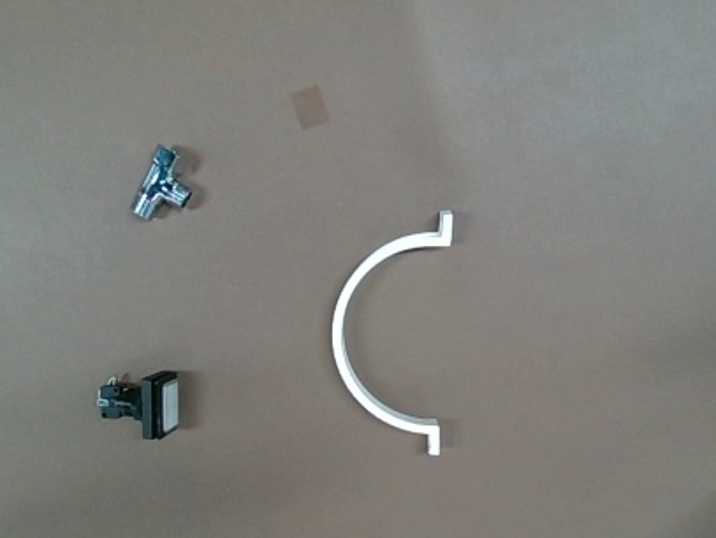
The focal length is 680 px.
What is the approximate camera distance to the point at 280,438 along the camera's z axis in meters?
0.57

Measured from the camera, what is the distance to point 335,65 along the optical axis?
551mm

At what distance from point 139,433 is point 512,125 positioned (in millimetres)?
402

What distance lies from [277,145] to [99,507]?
0.35 m

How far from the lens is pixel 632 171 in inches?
21.64

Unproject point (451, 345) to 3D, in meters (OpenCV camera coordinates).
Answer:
(0.078, 0.064, 0.564)

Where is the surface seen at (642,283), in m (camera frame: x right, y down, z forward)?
(0.236, 0.013, 0.556)

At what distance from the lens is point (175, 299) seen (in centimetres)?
56.9

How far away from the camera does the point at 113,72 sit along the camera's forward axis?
55.7cm

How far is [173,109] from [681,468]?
52.0 cm

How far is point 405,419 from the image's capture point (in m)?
0.56

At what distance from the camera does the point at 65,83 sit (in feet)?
1.83

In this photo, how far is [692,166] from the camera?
1.798ft

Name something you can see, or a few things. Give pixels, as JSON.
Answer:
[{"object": "white half-ring", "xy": [338, 333]}]

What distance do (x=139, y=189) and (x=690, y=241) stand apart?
452mm
